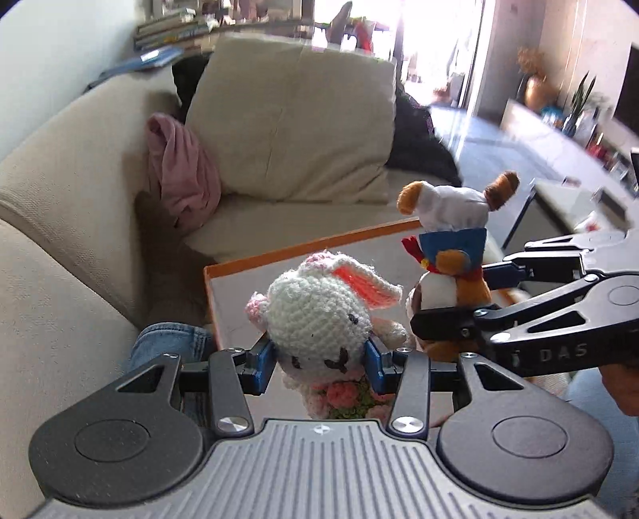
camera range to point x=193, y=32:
74.0cm.
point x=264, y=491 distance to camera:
4.2cm.
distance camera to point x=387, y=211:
52.0cm.
